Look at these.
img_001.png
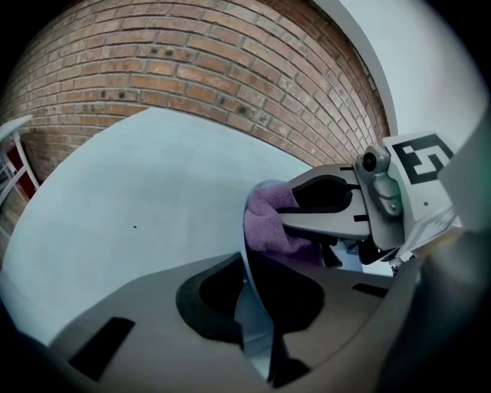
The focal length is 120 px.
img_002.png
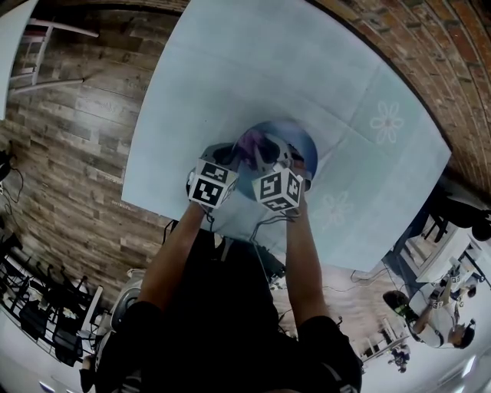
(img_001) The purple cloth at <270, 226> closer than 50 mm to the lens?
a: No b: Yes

a

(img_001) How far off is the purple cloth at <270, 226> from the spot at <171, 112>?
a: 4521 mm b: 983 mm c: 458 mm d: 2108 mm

c

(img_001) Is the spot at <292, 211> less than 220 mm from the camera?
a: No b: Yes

b

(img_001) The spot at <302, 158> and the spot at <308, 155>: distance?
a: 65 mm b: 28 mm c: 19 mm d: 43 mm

d

